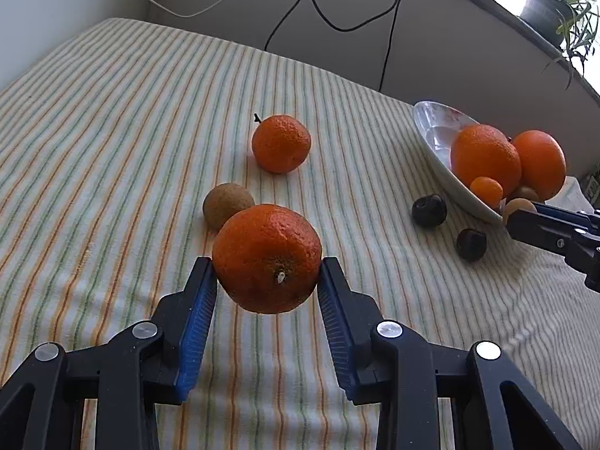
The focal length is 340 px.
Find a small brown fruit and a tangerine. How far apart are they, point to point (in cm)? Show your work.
Small brown fruit: pixel (229, 197), depth: about 15.6 cm
Tangerine: pixel (266, 254), depth: about 10.2 cm
Offset in the image plane: about 2.3 cm
Depth offset = 15.6 - 10.2 = 5.4 cm
Distance = sqrt(offset in the image plane^2 + depth offset^2) = sqrt(2.3^2 + 5.4^2) = 5.9 cm
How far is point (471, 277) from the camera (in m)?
0.190
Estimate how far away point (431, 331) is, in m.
0.151
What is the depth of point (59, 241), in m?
0.131
